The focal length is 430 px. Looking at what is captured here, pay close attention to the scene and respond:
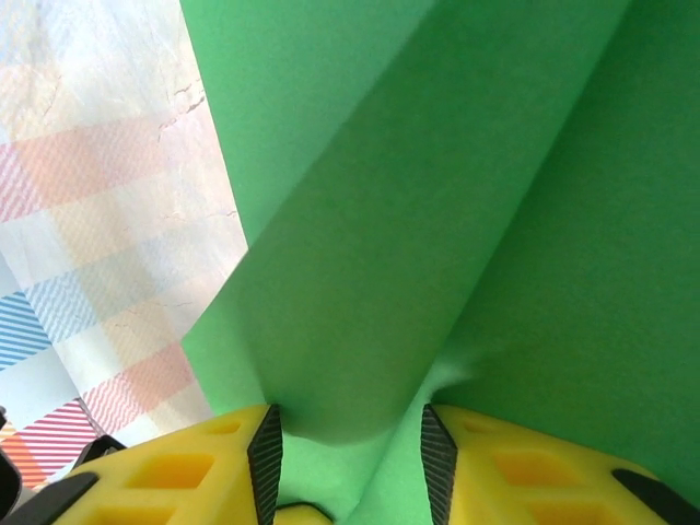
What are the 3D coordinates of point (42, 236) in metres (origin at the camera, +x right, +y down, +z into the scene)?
(-0.210, -0.019, 0.295)

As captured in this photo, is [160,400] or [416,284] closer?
[416,284]

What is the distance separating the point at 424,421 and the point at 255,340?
0.039 meters

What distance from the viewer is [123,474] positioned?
64 millimetres

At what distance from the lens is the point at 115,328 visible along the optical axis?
0.853ft

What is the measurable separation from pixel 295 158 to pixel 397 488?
3.44 inches

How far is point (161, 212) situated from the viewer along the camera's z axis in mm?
143

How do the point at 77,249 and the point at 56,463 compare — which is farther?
the point at 56,463

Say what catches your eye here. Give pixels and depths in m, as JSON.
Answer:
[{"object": "paper", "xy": [438, 164], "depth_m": 0.059}]

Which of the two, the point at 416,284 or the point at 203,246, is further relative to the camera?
the point at 203,246

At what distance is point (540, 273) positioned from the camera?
0.205 ft

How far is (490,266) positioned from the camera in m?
0.067

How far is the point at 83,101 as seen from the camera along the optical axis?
0.148 m

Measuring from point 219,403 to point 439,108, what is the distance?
84 mm

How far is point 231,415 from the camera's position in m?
0.083

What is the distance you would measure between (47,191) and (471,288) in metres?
0.249

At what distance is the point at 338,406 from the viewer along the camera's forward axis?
91mm

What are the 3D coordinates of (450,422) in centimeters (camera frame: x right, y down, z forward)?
(1.9, 2.9, 7.9)
